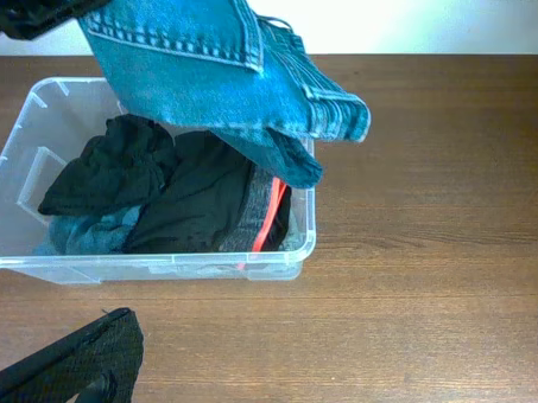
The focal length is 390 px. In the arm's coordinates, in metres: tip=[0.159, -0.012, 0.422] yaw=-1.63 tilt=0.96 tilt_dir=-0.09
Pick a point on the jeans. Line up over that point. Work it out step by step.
Jeans: at (207, 66)
Spot straight below the gripper: (309, 398)
Error right in the image ≈ -0.077 m
Error up in the image ≈ 0.185 m
Image right, in the arm's axes = (cos(yaw), sin(yaw)) = (cos(-1.63), sin(-1.63)) = (-0.059, -0.998)
Image up, in the arm's axes = (-sin(yaw), cos(yaw)) = (0.998, -0.059)
Move = error right × image right + error up × image up = -0.077 × (-0.059, -0.998) + 0.185 × (0.998, -0.059) = (0.189, 0.066) m
Target = tip + move = (0.159, -0.012) + (0.189, 0.066) = (0.348, 0.054) m
Distance to move = √(0.189² + 0.066²) = 0.200 m
Lined up before moving (within 0.02 m)? 0.200 ≥ 0.02, so no
